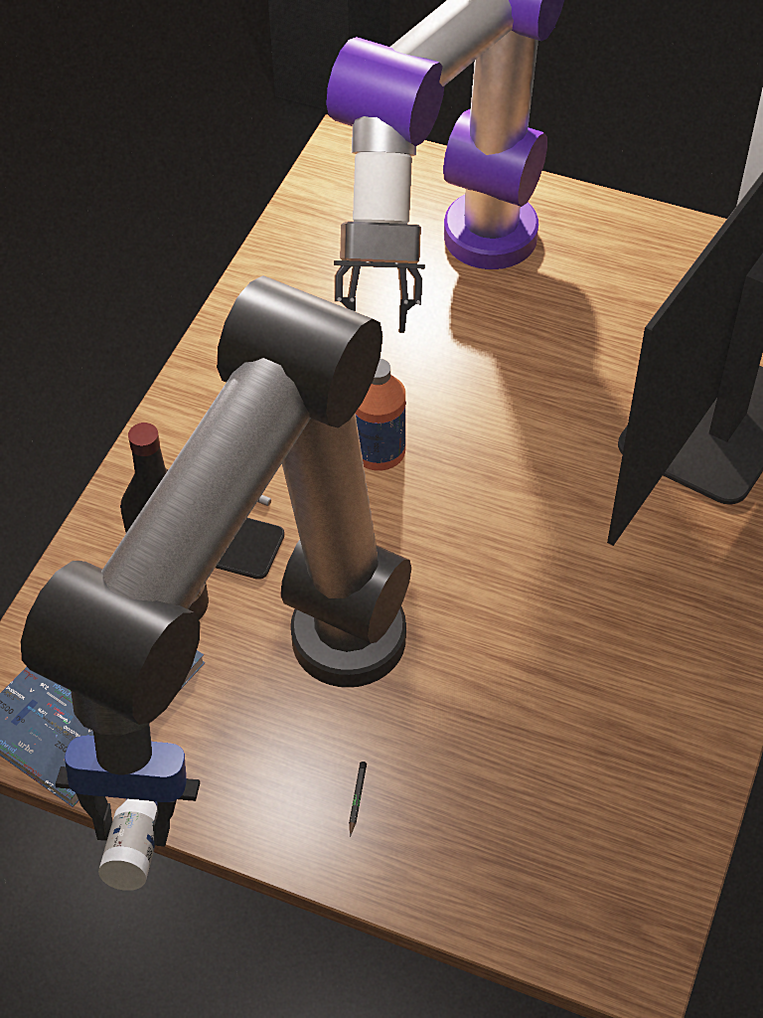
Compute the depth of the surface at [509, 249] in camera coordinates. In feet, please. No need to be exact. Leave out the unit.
7
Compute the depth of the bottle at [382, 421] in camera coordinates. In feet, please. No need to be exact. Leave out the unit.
6
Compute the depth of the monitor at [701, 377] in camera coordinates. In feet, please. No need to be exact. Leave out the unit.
6
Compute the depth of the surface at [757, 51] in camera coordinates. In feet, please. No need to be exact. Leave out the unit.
13
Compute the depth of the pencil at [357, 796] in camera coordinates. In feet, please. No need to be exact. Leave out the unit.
6
